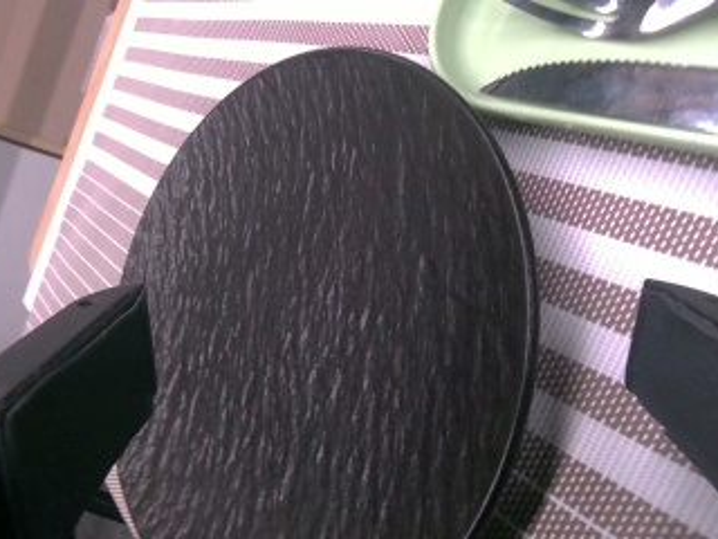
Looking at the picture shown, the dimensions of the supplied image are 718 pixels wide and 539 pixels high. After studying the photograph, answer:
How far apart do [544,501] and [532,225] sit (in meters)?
0.08

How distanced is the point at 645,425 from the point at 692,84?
0.09 metres

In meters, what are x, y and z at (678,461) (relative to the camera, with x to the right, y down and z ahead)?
(0.074, 0.044, 0.115)

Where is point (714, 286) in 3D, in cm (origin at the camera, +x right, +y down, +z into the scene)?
(8.3, 0.4, 11.7)

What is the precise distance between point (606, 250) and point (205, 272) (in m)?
0.16

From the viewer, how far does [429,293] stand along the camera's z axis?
0.15m

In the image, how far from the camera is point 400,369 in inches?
5.92

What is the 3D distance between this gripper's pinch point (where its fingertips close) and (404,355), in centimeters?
4.2

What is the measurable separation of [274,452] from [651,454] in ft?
0.39

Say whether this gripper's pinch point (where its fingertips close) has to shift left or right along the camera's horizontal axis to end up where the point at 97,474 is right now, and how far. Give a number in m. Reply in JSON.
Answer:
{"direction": "left", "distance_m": 0.045}

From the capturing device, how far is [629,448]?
12.1 cm

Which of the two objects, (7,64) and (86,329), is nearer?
(86,329)

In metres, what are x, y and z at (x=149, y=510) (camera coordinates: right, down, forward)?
(-0.086, 0.099, 0.195)

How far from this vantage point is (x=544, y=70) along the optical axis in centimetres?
14.8

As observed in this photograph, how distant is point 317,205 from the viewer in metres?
0.19

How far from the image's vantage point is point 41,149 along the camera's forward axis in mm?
1228

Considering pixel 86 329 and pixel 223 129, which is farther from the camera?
pixel 223 129

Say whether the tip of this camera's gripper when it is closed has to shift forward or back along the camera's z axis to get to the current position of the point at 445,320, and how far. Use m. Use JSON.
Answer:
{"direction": "forward", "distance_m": 0.028}

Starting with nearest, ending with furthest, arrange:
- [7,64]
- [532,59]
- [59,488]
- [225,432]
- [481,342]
[59,488] < [481,342] < [532,59] < [225,432] < [7,64]

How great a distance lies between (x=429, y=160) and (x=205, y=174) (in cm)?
11.9

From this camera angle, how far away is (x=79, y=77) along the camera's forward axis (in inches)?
49.30

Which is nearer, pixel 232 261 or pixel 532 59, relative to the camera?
pixel 532 59

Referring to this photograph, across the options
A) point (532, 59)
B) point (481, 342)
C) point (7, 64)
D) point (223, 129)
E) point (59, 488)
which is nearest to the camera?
point (59, 488)

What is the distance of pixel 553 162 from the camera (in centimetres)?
14.6

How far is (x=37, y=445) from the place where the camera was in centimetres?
5.9

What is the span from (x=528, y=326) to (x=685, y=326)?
0.141ft

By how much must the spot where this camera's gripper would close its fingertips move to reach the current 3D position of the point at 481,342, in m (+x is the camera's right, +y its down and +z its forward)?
(0.027, 0.012, 0.016)
